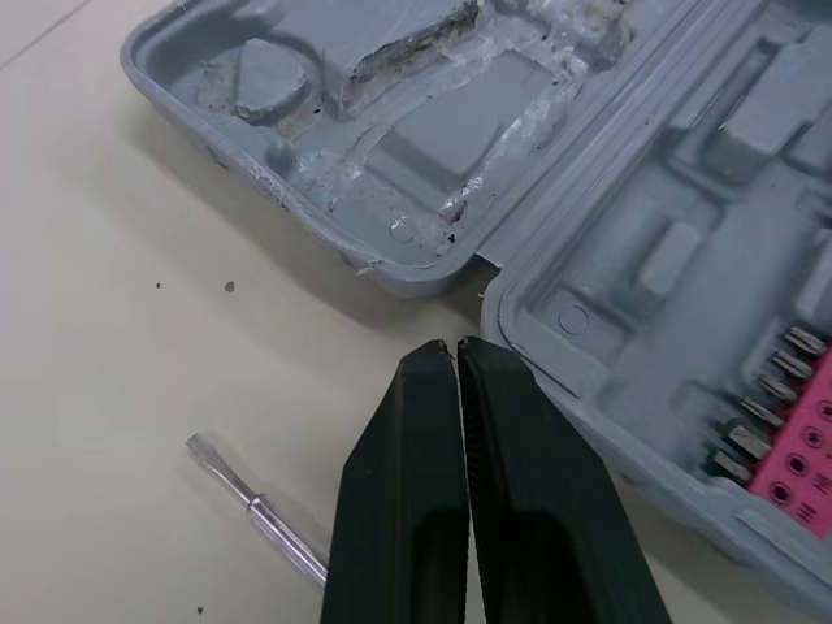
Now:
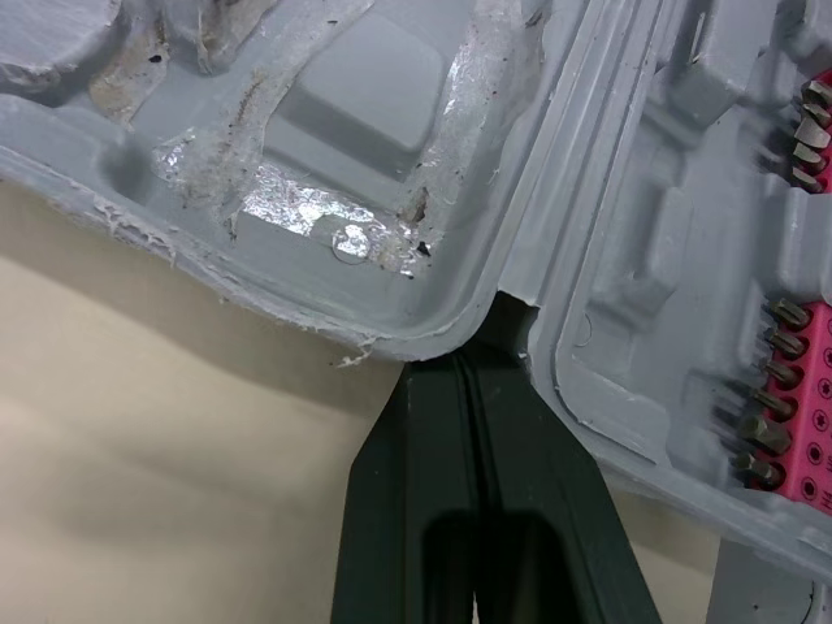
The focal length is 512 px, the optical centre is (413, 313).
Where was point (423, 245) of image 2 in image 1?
moved
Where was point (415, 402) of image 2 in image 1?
on the gripper
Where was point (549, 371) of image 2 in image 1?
moved
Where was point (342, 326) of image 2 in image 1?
moved
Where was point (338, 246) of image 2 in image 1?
moved
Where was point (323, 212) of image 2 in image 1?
moved
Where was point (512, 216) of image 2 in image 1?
moved
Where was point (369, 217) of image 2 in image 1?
moved
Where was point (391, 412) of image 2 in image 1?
on the gripper
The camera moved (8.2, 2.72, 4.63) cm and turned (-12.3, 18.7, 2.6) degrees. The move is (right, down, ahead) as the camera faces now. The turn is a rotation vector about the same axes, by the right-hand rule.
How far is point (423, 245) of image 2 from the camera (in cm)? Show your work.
In image 1: it moved, so can't triangulate
Depth ≈ 10.1 cm
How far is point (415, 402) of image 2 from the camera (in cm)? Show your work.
In image 1: it moves with the camera, so can't triangulate
Depth ≈ 7.0 cm
